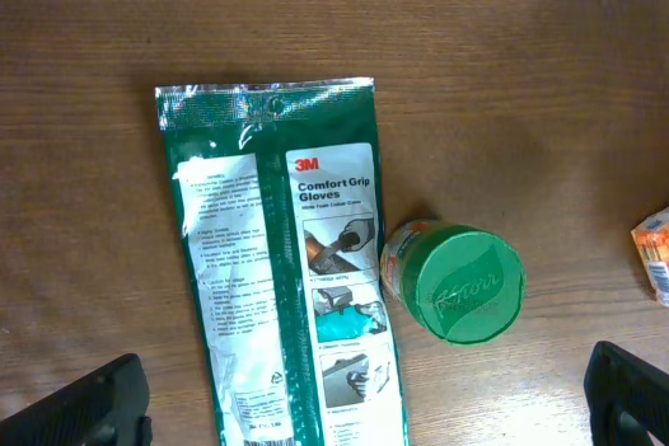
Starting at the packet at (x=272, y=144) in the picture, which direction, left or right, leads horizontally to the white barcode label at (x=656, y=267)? Right.
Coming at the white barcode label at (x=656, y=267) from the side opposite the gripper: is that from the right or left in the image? Right.
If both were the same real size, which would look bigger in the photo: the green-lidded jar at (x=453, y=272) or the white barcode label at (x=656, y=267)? The green-lidded jar.
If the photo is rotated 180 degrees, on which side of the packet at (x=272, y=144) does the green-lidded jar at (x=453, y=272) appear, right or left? Left.
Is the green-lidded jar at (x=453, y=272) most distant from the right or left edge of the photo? Left.
